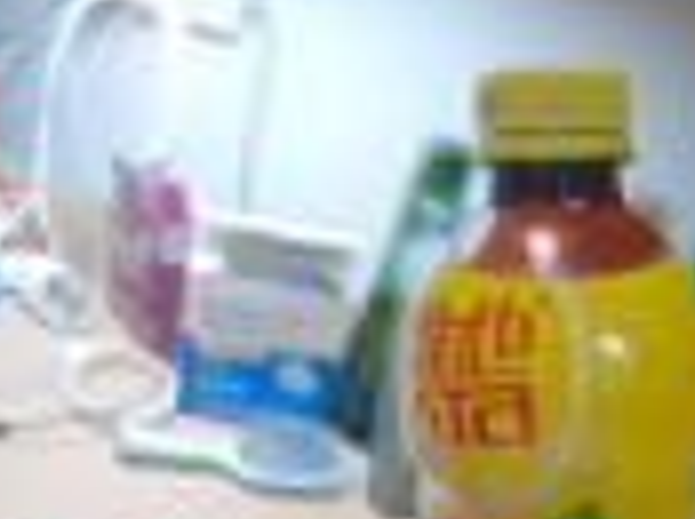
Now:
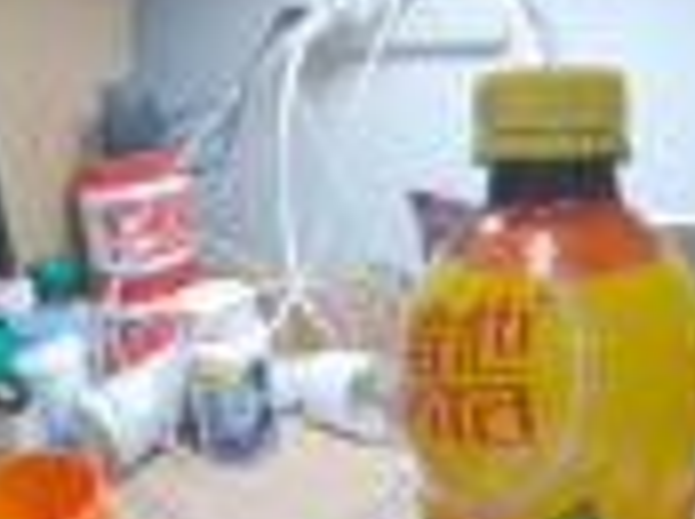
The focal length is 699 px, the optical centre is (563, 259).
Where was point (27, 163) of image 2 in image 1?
out of view
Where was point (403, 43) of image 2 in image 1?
[164, 16]
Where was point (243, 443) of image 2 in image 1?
out of view
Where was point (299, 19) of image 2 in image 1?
out of view
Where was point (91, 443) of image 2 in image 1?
out of view
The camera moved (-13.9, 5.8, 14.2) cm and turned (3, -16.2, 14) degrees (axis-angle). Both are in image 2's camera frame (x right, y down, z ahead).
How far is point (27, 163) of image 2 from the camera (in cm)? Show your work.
In image 1: out of view, so can't triangulate
Estimated depth ~ 42.9 cm
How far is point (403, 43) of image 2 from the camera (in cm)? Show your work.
In image 1: (164, 16)
Lens distortion: too large to triangulate
Estimated depth ~ 60.1 cm
